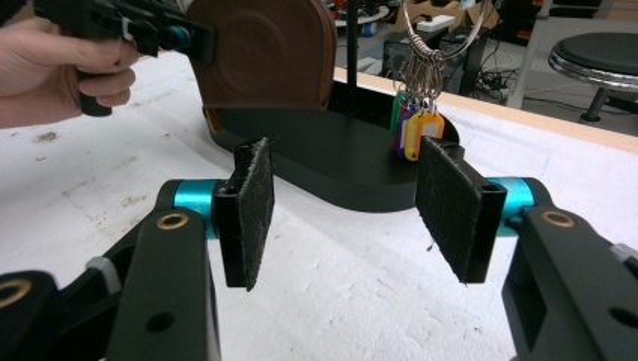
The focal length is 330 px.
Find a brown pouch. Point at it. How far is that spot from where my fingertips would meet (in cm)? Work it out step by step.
Where the fingertips would meet: pixel (344, 199), depth: about 11.2 cm
Brown pouch: pixel (268, 71), depth: about 23.4 cm
Ahead = object depth - fingertip depth = 23.4 - 11.2 = 12.2 cm
Right of the fingertips: about -4.5 cm
Down from the fingertips: about -8.4 cm
Straight-line distance = sqrt(ahead^2 + right^2 + down^2) = sqrt(12.2^2 + (-4.5)^2 + (-8.4)^2) = 15.5 cm
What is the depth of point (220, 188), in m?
0.082
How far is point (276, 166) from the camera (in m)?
0.304
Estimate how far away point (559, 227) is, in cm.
6.7
